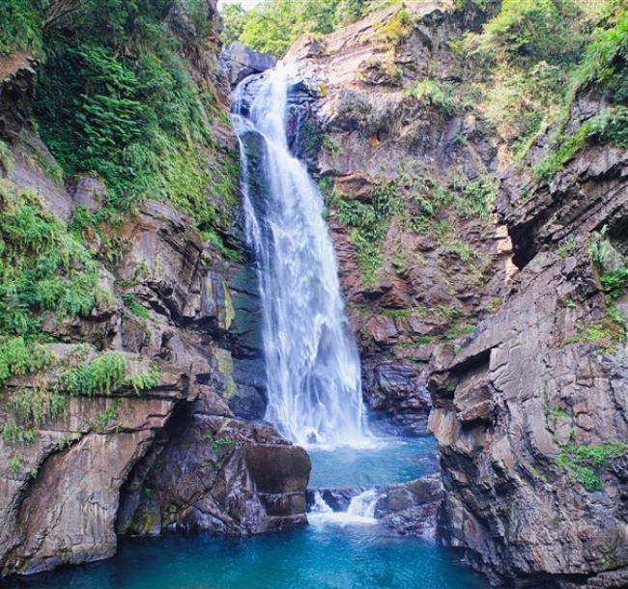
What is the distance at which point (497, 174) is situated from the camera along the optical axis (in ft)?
87.4

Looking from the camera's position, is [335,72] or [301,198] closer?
[301,198]

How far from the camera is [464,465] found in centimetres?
995

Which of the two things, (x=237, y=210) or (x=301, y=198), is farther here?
(x=301, y=198)

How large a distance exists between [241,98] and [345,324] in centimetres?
1361

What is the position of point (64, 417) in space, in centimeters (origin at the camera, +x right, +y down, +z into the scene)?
(-445, 220, 923)

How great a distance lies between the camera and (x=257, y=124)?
26391 mm

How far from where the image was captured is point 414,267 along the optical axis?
80.1ft

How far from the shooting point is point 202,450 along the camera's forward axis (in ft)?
39.3

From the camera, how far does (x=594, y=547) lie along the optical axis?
6.57 metres

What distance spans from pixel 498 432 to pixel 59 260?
8868 millimetres

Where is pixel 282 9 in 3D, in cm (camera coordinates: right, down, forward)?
(-234, -2129, 3862)

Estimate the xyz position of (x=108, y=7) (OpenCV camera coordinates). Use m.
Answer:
(-5.54, -7.76, 13.98)

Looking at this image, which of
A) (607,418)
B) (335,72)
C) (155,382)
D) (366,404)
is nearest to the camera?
(607,418)

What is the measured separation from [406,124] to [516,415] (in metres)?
22.1

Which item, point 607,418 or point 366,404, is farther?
point 366,404

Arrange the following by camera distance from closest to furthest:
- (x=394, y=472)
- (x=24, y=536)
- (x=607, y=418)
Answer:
(x=607, y=418)
(x=24, y=536)
(x=394, y=472)

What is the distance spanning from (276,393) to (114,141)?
396 inches

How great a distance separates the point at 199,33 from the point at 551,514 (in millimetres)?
22343

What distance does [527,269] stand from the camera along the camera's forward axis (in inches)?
357

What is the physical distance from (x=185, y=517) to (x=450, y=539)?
224 inches

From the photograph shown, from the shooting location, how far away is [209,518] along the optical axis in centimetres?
1145

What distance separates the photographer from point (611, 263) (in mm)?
7527
